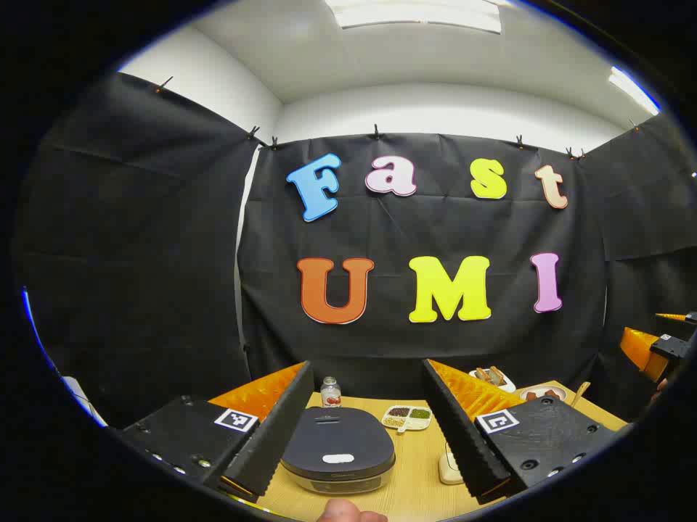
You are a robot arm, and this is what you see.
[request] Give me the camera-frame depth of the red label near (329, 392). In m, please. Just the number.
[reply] 0.588
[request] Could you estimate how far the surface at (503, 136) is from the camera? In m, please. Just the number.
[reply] 0.913
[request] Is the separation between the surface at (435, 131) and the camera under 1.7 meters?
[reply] yes
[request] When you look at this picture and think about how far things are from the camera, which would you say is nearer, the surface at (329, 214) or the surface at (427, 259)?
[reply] surface at (427, 259)
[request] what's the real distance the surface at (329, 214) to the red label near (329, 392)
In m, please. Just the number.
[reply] 0.810
